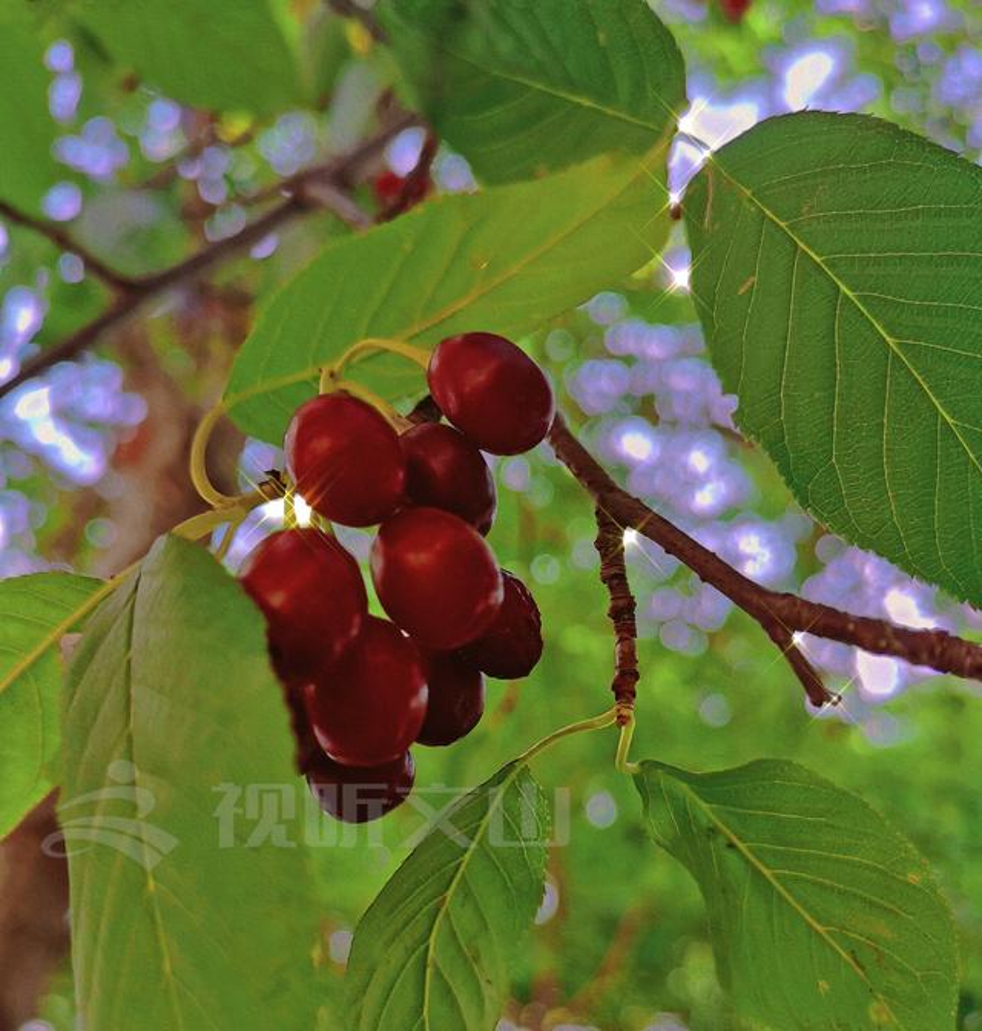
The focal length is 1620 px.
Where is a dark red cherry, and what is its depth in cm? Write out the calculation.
Pixel: (306, 599)
Edge pixels: (292, 530), (319, 668)
Size in pixels = √((319 - 292)² + (668 - 530)²) = 141 px
Real size ≈ 1.4 cm
Depth = focal length · real size / size in pixels = 1620 · 1.4 / 141 = 16.1 cm
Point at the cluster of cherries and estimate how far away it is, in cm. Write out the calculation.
Pixel: (407, 563)
Edge pixels: (342, 816), (458, 338)
Size in pixels = √((458 - 342)² + (816 - 338)²) = 492 px
Real size ≈ 5.2 cm
Depth = focal length · real size / size in pixels = 1620 · 5.2 / 492 = 17.1 cm
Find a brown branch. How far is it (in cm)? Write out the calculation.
Pixel: (619, 609)
Edge pixels: (600, 505), (628, 717)
Size in pixels = √((628 - 600)² + (717 - 505)²) = 214 px
Real size ≈ 2.6 cm
Depth = focal length · real size / size in pixels = 1620 · 2.6 / 214 = 19.7 cm
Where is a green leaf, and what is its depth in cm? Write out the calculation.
Pixel: (166, 800)
Edge pixels: (161, 542), (198, 1025)
Size in pixels = √((198 - 161)² + (1025 - 542)²) = 484 px
Real size ≈ 4.3 cm
Depth = focal length · real size / size in pixels = 1620 · 4.3 / 484 = 14.4 cm
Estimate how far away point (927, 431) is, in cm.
18.4
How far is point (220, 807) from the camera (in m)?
0.14
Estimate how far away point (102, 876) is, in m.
0.15
